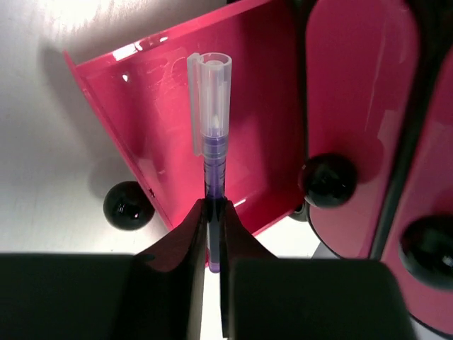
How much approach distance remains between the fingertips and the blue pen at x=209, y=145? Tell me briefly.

The blue pen at x=209, y=145: 0.6 cm.

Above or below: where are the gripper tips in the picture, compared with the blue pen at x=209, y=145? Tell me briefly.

In the picture, the gripper tips are below the blue pen at x=209, y=145.

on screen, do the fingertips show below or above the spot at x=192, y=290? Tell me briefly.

In the image, the fingertips are above the spot at x=192, y=290.

